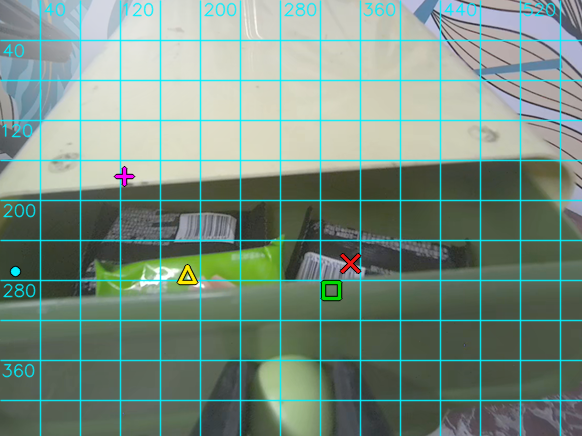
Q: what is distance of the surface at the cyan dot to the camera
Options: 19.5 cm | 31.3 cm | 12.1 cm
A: 12.1 cm
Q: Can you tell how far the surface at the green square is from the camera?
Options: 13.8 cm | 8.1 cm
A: 8.1 cm
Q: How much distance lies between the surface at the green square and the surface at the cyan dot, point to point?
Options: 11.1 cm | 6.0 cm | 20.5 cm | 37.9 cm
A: 11.1 cm
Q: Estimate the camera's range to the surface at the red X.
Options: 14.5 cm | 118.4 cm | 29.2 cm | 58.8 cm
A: 14.5 cm
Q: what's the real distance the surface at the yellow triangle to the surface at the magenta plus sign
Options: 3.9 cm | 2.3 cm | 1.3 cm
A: 3.9 cm
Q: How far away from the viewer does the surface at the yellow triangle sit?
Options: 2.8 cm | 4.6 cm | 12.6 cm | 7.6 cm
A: 12.6 cm
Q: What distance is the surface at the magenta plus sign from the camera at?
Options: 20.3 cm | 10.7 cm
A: 10.7 cm
